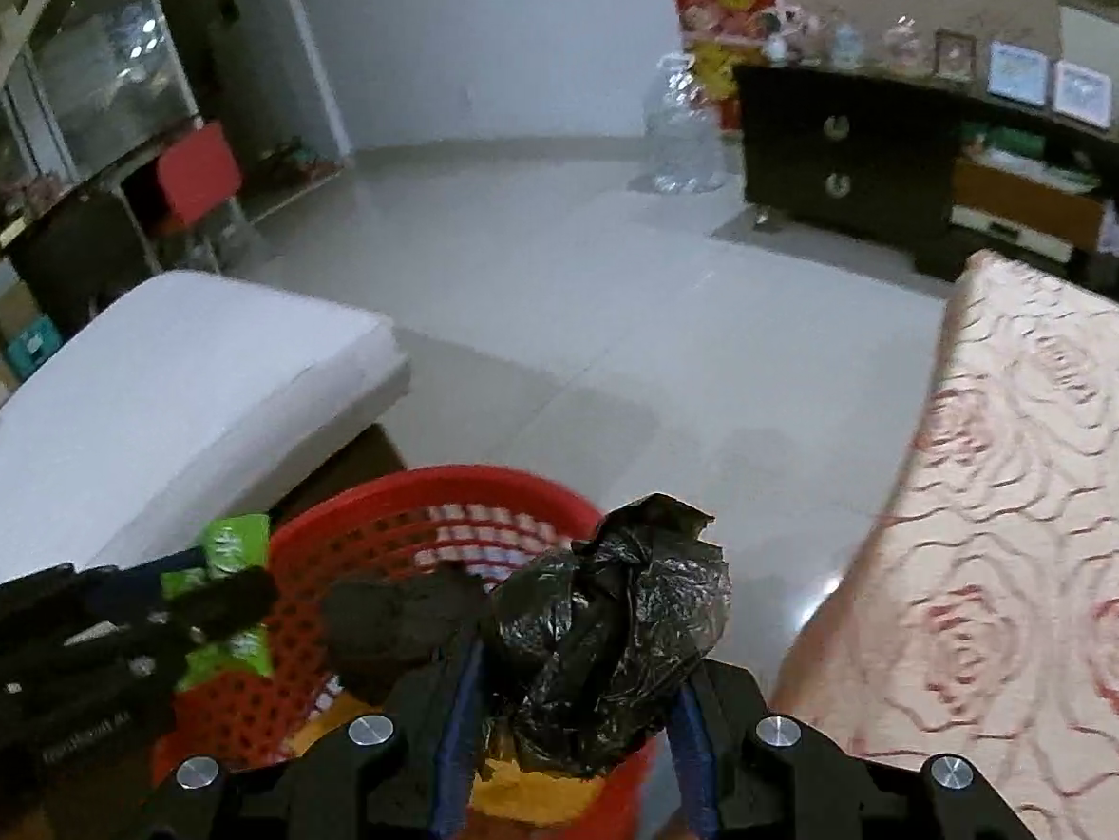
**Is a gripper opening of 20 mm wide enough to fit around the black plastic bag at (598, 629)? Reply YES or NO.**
NO

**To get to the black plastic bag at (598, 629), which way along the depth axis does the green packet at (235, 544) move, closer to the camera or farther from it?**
Closer

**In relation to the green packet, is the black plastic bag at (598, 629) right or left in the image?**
Right

